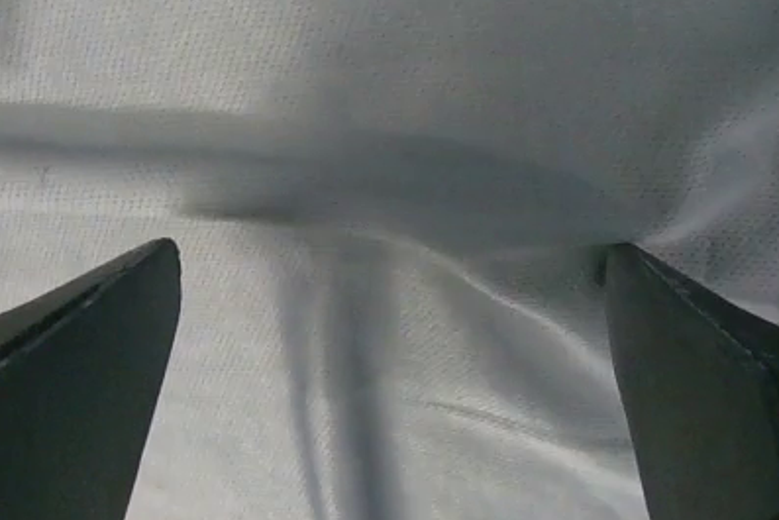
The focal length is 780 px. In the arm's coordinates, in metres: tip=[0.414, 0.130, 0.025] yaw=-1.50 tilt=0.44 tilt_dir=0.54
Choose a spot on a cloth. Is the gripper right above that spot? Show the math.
Cloth: at (393, 0)
Spot straight below the gripper: (401, 228)
Offset right in the image ≈ -0.001 m
Offset up in the image ≈ 0.048 m
Image right, in the arm's axes = (cos(yaw), sin(yaw)) = (cos(-1.50), sin(-1.50)) = (0.071, -0.997)
Image up, in the arm's axes = (-sin(yaw), cos(yaw)) = (0.997, 0.071)
Move = offset right × image right + offset up × image up = -0.001 × (0.071, -0.997) + 0.048 × (0.997, 0.071) = (0.048, 0.004) m
Target = tip + move = (0.414, 0.130) + (0.048, 0.004) = (0.462, 0.134) m
Distance to move = √(0.048² + 0.004²) = 0.048 m
Lined up (within 0.02 m)? 0.048 ≥ 0.02, so no
